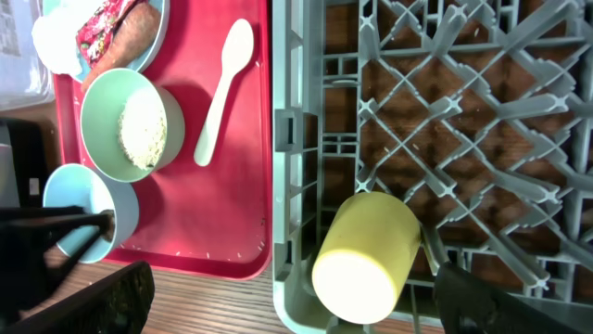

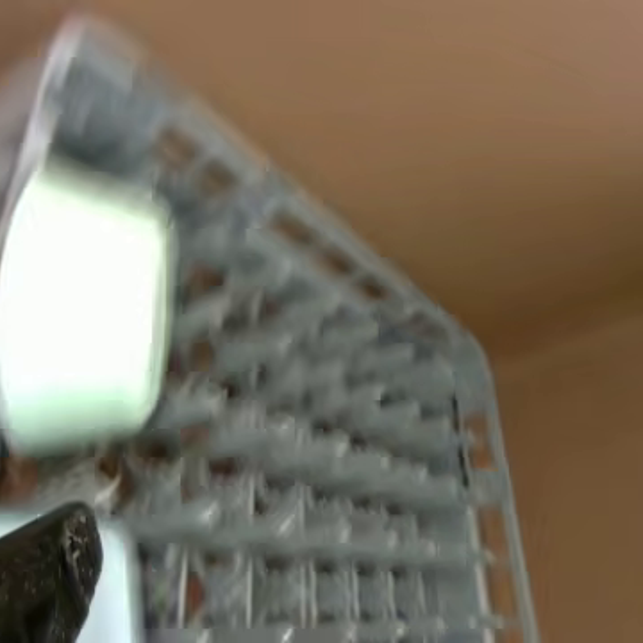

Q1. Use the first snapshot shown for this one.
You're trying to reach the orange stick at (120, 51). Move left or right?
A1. left

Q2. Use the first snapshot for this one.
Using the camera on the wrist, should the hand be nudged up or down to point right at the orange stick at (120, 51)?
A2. up

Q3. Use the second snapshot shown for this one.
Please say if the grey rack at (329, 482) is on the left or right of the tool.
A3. left

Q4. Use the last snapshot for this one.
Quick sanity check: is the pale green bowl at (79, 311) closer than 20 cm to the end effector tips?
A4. Yes

